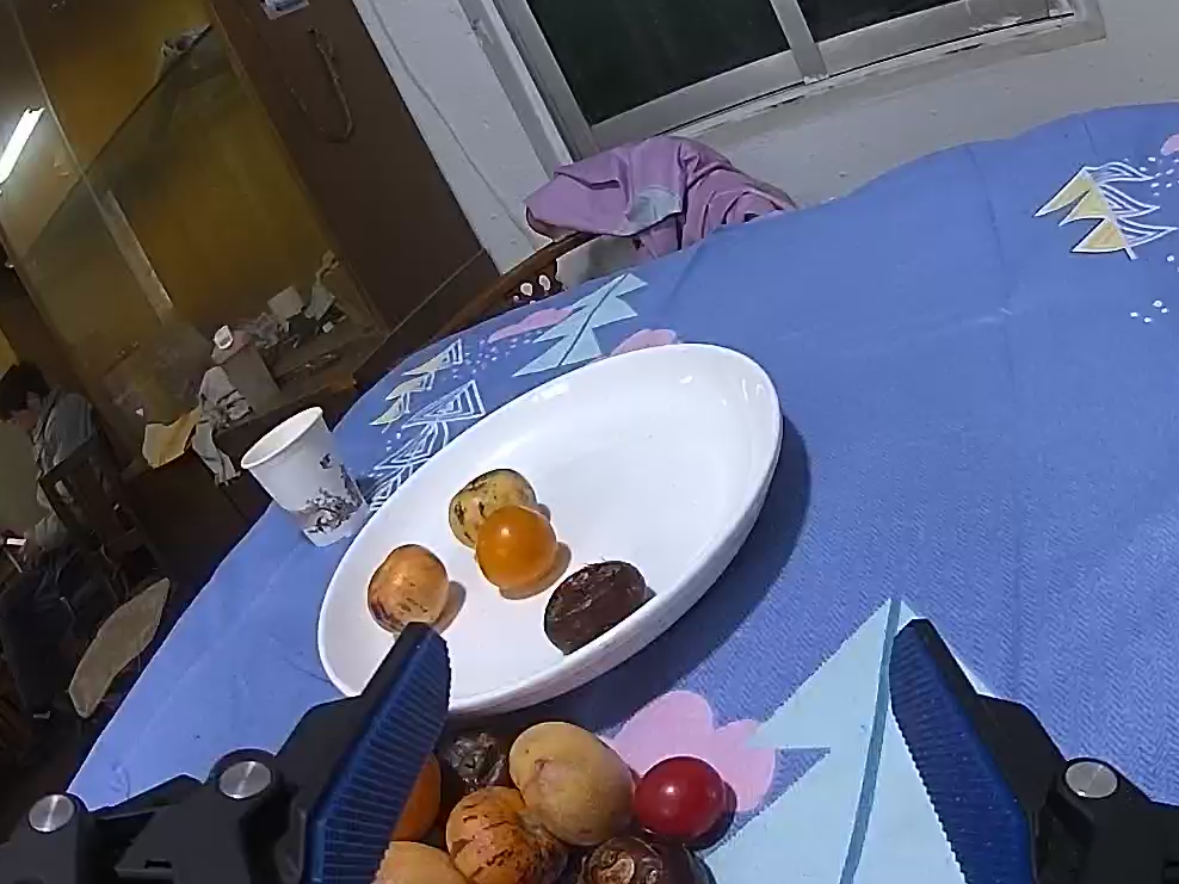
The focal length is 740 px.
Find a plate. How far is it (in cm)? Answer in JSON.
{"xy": [644, 453], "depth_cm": 39.4}
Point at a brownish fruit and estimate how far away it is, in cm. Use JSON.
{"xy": [499, 841], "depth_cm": 19.3}
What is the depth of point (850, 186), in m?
1.353
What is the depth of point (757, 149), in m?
1.371
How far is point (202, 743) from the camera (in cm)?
34.7
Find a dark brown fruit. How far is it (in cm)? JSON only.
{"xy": [611, 588], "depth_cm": 27.3}
